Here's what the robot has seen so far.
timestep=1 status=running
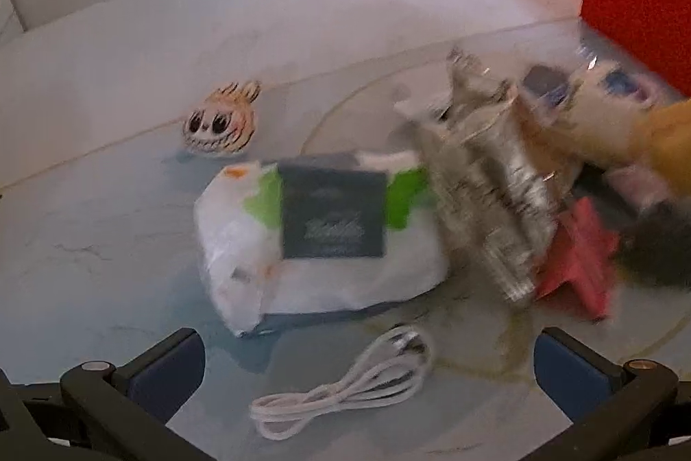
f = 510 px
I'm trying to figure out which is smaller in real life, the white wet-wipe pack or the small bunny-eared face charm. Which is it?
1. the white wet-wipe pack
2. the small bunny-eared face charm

2

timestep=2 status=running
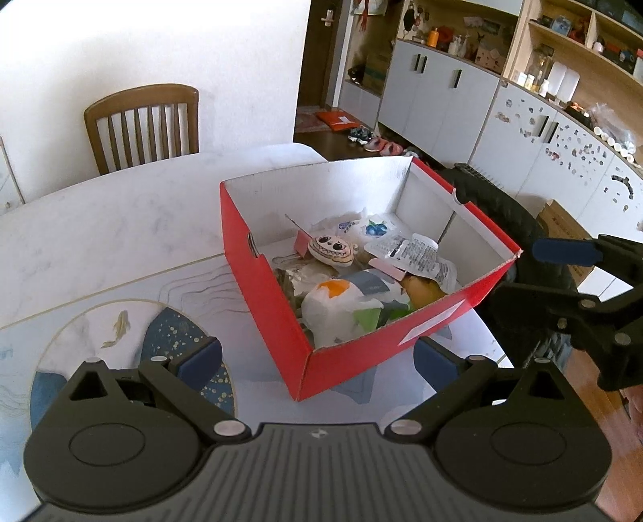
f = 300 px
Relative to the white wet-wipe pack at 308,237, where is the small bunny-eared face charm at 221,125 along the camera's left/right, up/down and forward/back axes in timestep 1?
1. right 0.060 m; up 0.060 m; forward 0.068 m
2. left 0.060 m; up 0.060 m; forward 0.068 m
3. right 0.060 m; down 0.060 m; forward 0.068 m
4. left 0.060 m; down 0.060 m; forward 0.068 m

2

